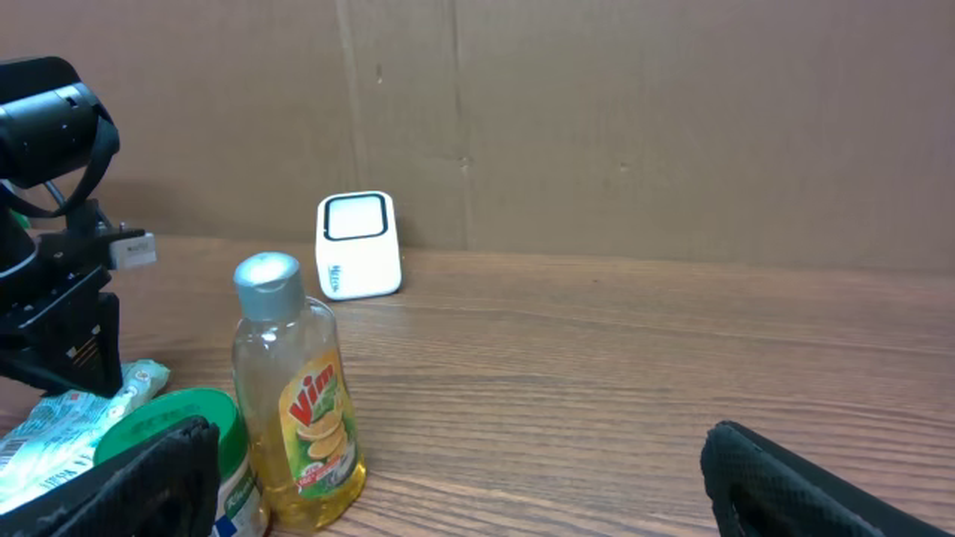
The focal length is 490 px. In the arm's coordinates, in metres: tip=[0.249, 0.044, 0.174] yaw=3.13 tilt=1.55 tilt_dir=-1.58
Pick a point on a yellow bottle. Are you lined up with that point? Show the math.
Yellow bottle: pixel (287, 360)
Spot straight below the gripper: below the image
Offset right in the image ≈ -0.099 m
Offset up in the image ≈ 0.129 m
Image right, in the arm's axes = (cos(yaw), sin(yaw)) = (cos(3.13), sin(3.13)) = (-1.000, 0.012)
Image up, in the arm's axes = (-sin(yaw), cos(yaw)) = (-0.012, -1.000)
Move = offset right × image right + offset up × image up = -0.099 × (-1.000, 0.012) + 0.129 × (-0.012, -1.000) = (0.097, -0.130) m
Goal = tip + move = (0.249, 0.044) + (0.097, -0.130) = (0.346, -0.086) m
Distance to move = √(0.097² + (-0.130)²) = 0.162 m
Lined up (within 0.02 m)? 0.162 ≥ 0.02, so no
